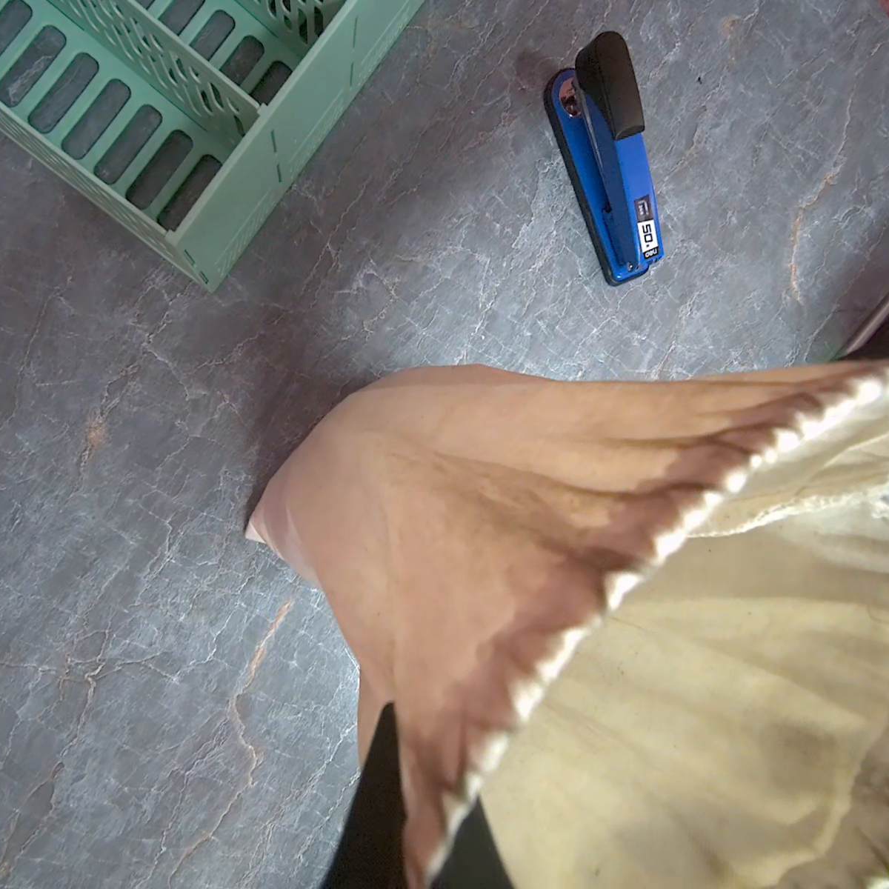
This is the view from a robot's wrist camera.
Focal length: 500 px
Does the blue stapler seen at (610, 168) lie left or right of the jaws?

right

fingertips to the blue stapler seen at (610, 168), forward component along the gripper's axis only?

roughly 34.2 centimeters

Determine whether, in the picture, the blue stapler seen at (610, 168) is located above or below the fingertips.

above

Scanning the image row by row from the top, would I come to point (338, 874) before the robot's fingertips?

no

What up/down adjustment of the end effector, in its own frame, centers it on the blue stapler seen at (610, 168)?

9.0 centimeters up

